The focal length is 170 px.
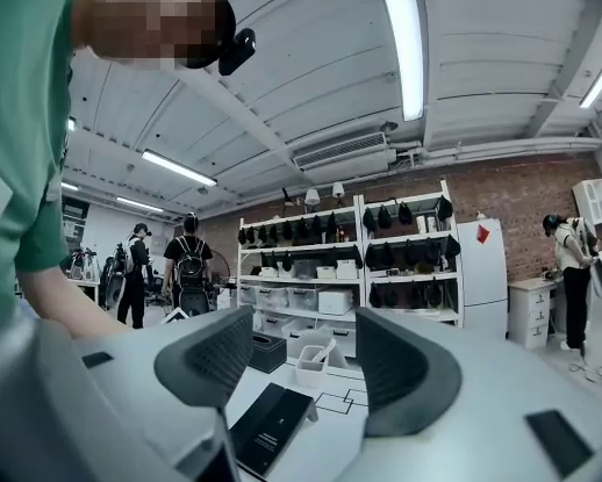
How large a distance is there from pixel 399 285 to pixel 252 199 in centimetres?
358.9

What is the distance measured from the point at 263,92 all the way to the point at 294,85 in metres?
0.36

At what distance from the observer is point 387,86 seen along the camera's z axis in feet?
4.52

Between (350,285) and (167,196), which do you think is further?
(167,196)

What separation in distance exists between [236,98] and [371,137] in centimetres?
173.1

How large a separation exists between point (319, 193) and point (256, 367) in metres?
3.10

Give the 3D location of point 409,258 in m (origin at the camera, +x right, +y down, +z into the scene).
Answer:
(1.166, 0.204, 1.722)

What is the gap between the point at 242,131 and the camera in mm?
2167

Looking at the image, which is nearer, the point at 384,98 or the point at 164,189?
the point at 384,98

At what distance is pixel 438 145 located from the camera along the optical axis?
221.8 centimetres

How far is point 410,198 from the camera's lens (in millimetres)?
1812

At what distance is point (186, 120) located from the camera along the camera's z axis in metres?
1.82

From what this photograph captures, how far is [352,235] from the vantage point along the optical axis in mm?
2745

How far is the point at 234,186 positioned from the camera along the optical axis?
3.86m

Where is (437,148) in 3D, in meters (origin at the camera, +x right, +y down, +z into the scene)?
(2.325, -1.535, 2.285)

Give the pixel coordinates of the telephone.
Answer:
(269, 429)

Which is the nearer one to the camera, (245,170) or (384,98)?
(384,98)

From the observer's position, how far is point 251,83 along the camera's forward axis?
1415 mm
